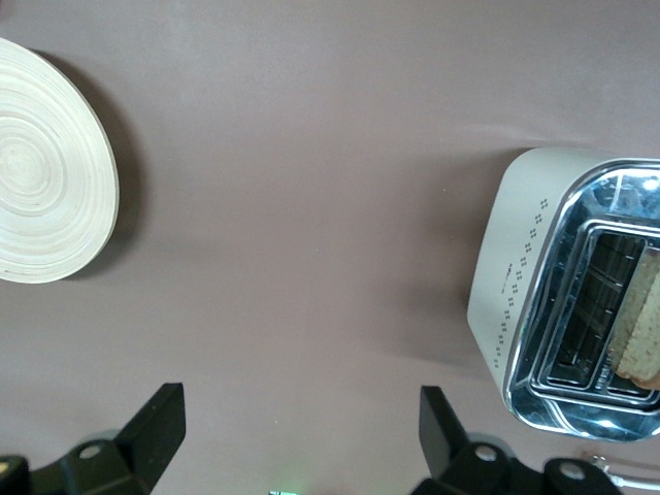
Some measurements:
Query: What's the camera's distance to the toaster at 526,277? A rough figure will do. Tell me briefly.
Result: Depth: 0.34 metres.
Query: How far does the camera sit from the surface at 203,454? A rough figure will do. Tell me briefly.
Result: I'd say 0.64 metres.
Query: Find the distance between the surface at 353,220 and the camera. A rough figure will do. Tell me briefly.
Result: It's about 0.50 metres away.
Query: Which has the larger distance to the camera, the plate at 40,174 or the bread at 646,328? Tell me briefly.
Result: The plate, I'd say.
